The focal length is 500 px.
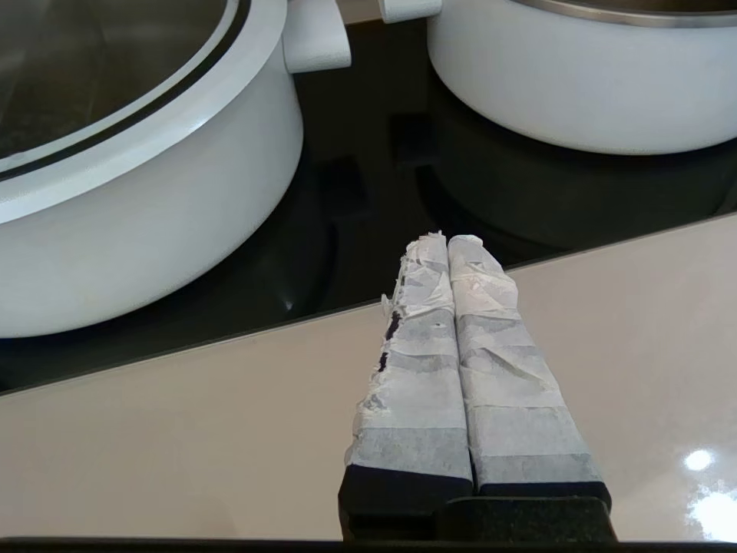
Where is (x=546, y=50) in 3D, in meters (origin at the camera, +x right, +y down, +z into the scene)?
(0.118, -0.150, 0.323)

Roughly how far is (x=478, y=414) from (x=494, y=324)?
25 millimetres

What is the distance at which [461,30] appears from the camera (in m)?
0.35

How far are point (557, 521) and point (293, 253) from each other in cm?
29.5

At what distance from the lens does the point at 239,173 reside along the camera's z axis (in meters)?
0.30

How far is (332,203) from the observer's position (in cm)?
37.0

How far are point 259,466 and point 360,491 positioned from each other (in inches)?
8.23

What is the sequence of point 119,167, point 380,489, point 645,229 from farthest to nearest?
point 645,229 → point 119,167 → point 380,489

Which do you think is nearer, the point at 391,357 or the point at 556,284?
the point at 391,357

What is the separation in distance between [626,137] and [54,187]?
13.76 inches

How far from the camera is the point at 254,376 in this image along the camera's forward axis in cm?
29.4

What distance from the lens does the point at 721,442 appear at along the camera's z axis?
24.3 centimetres

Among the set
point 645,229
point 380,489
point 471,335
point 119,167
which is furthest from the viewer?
point 645,229

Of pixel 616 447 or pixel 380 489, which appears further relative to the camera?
pixel 616 447

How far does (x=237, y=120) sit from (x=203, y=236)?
0.07 metres

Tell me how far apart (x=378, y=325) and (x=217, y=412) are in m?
0.10

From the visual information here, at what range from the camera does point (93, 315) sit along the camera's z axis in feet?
1.00

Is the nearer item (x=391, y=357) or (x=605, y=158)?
(x=391, y=357)

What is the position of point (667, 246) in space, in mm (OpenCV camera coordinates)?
(202, -21, 320)

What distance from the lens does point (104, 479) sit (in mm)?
267

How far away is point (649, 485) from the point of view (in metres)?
0.23

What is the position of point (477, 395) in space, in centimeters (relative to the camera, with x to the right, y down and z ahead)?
(2.0, 2.1, 8.8)

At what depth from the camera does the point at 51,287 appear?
277 millimetres
